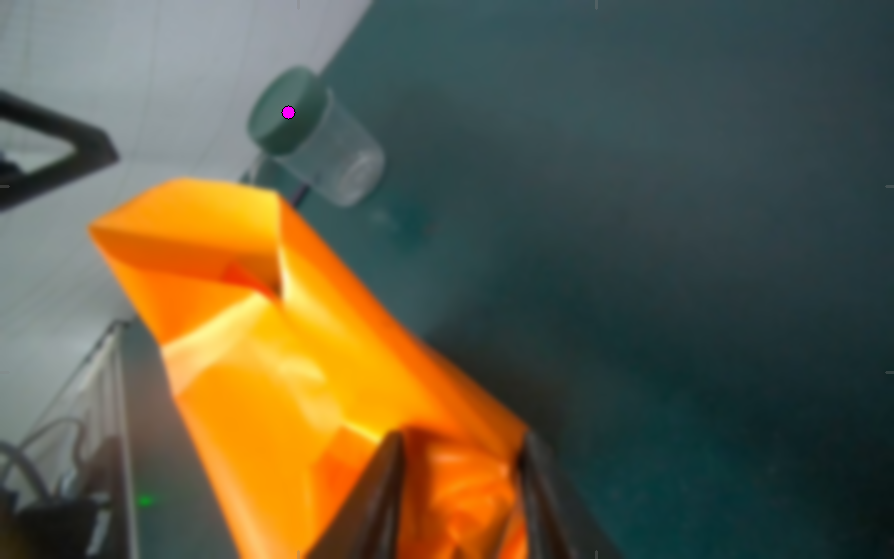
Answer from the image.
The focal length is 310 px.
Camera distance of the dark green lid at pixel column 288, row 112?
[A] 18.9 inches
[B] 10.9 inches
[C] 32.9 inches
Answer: B
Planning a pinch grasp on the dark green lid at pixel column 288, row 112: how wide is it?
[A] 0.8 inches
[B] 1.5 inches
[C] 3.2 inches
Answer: C
